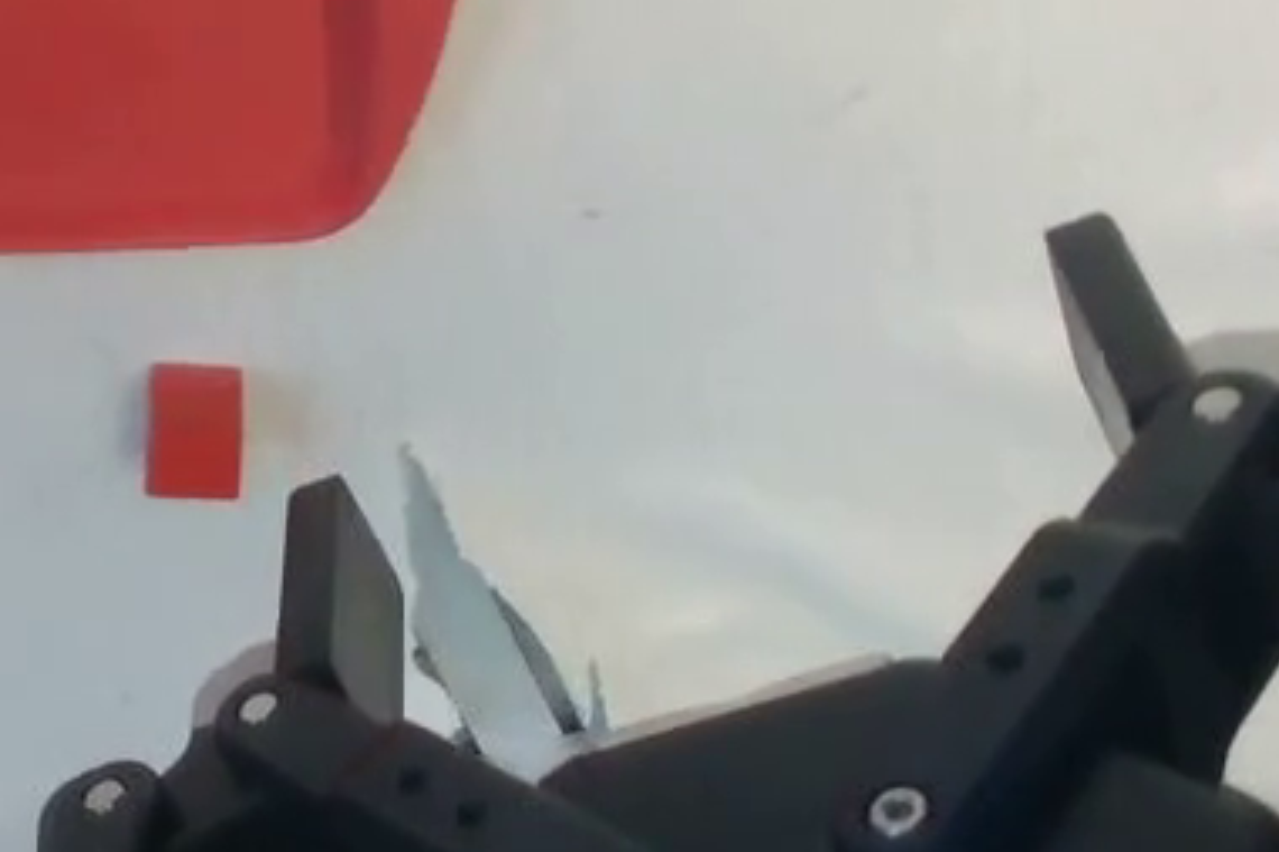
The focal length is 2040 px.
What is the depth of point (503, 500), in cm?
67.4
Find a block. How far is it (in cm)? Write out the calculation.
Pixel: (196, 402)
Opposite edges: (195, 365), (195, 500)
Size in the image = 500 − 365 = 135 px
Real size ≈ 4.1 cm
Depth = focal length × real size / size in the image = 2040 × 4.1 / 135 = 62.0 cm
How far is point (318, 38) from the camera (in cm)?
53.9
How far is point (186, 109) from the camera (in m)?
0.553
